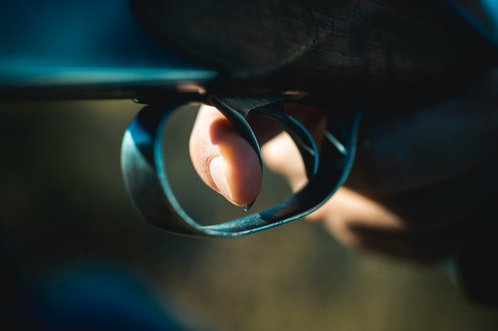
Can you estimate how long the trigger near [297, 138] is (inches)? 1.2 inches
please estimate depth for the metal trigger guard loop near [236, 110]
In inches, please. 7.1 inches
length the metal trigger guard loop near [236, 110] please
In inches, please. 2.7 inches
